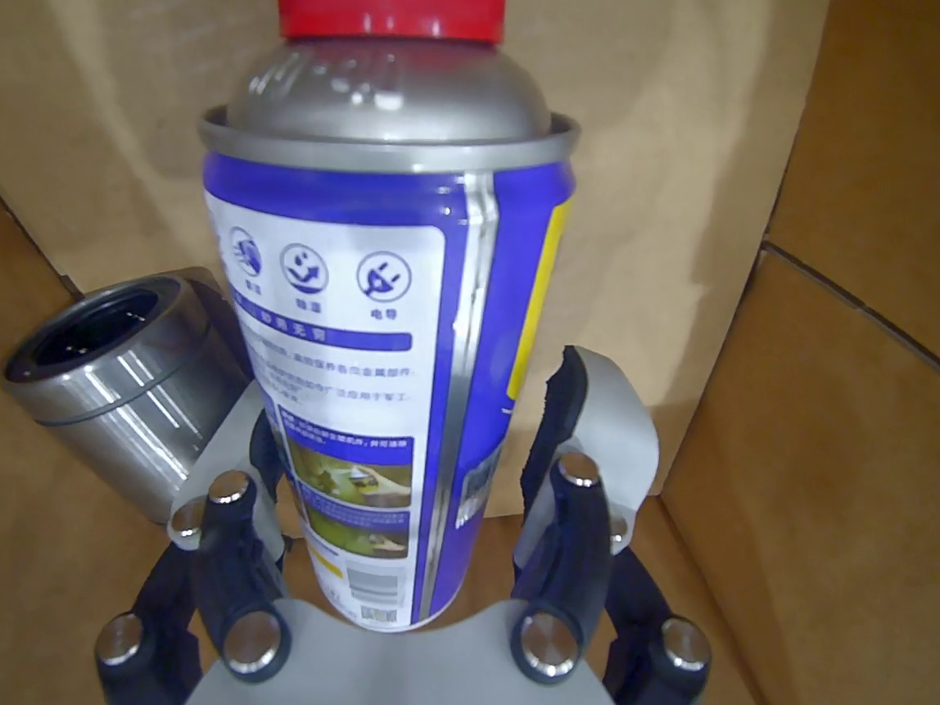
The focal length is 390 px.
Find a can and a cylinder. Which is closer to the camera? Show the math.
Can: pixel (389, 189), depth ~ 4.5 cm
Cylinder: pixel (131, 375), depth ~ 8.6 cm
Compare the depths: 4.5 < 8.6
Closer: can
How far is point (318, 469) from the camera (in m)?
0.079
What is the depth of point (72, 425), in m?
0.088
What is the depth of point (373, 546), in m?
0.090
